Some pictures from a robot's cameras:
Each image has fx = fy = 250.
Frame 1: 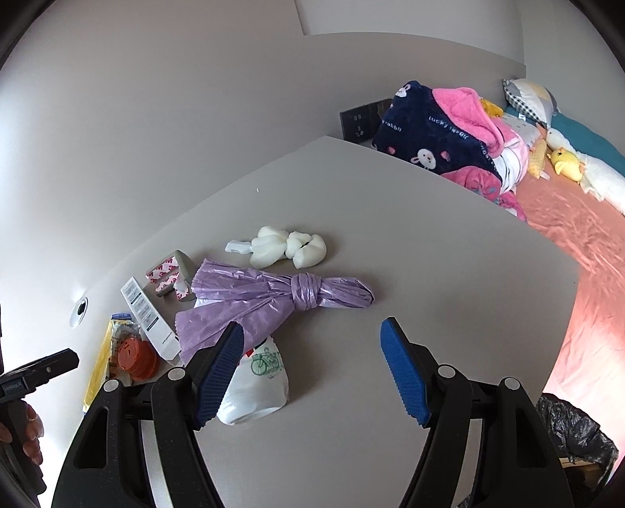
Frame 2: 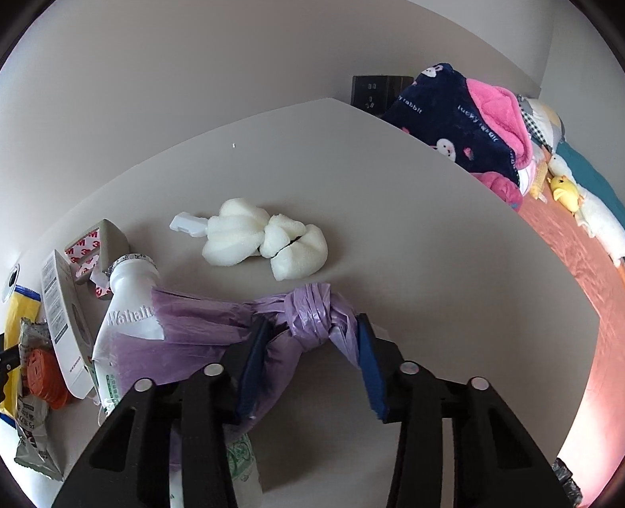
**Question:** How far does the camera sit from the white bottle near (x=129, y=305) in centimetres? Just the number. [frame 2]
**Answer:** 9.4

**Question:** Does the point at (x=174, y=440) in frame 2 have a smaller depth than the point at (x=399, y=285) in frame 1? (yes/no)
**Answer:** Yes

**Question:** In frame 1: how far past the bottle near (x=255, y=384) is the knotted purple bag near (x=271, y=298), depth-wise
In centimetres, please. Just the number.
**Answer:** 4.3

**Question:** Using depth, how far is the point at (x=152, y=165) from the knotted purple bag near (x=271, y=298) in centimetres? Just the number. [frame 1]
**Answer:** 29.8

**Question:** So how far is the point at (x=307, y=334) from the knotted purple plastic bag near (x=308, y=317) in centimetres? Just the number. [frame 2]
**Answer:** 0.8

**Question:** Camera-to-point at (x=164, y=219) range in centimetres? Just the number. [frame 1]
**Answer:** 35.6

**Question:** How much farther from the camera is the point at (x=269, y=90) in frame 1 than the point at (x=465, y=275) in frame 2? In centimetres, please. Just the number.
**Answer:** 19.5

